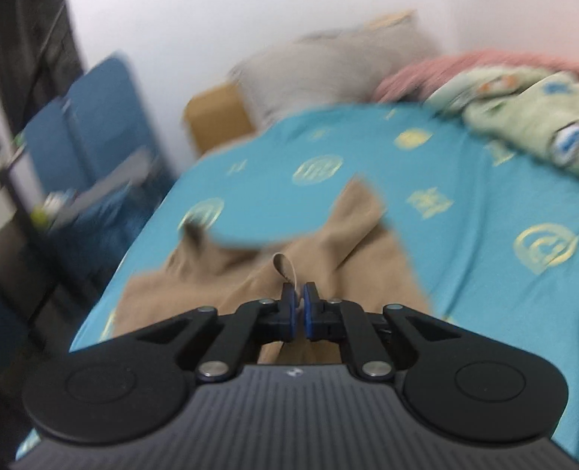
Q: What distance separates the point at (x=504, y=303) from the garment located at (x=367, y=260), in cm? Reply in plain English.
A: The real-world distance between the point at (x=504, y=303) and the garment located at (x=367, y=260) is approximately 13.0 centimeters.
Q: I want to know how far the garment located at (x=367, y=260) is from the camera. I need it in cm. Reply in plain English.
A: From the viewpoint of this photo, the garment located at (x=367, y=260) is 21.8 centimeters away.
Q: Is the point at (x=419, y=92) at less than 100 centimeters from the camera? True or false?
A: True.
